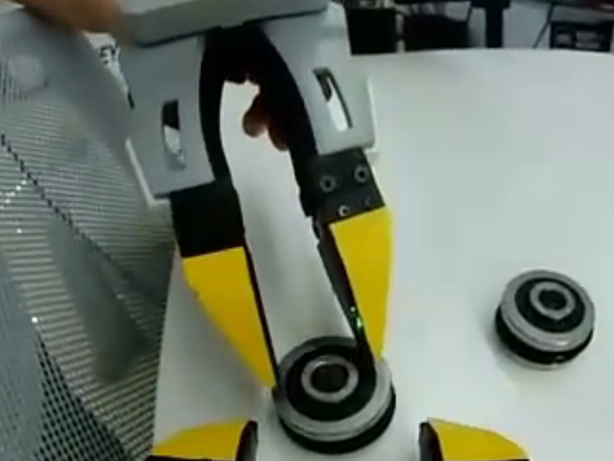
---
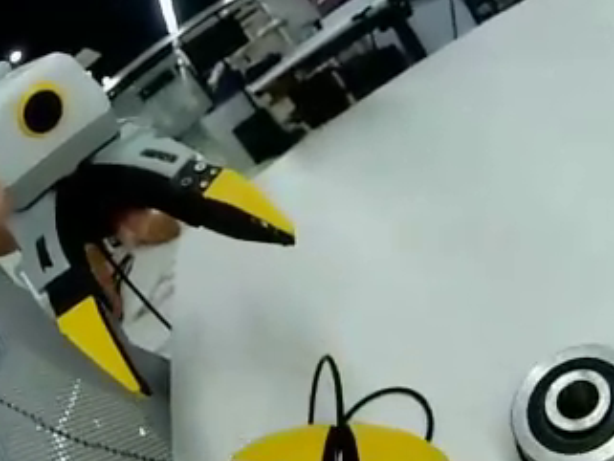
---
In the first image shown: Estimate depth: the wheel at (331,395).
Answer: Approximately 0.125 meters
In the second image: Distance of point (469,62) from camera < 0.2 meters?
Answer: No
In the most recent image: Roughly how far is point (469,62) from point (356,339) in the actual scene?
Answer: Approximately 0.403 meters
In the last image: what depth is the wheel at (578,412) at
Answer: Approximately 0.084 meters
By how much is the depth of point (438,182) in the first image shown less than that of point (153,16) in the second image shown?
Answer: 3.413 meters
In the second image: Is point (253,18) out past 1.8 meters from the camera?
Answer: Yes
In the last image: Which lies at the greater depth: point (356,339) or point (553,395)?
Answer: Point (356,339)
